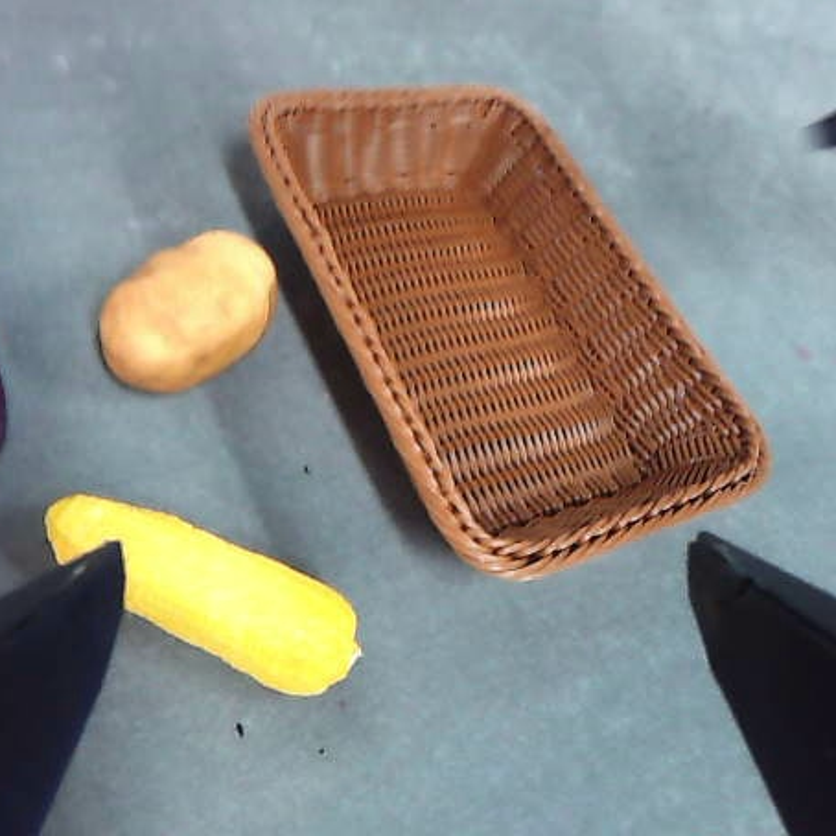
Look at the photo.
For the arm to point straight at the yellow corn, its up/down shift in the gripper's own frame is 4.2 inches down.
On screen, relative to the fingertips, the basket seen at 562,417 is higher.
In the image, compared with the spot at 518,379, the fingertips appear lower.
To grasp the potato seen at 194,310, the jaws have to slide left.
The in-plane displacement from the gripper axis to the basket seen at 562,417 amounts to 3.4 inches right and 4.1 inches down.
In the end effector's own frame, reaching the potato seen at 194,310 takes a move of 3.8 inches left, 0.9 inches down and 9.9 inches forward.
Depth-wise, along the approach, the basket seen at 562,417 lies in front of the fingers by 12.8 inches.
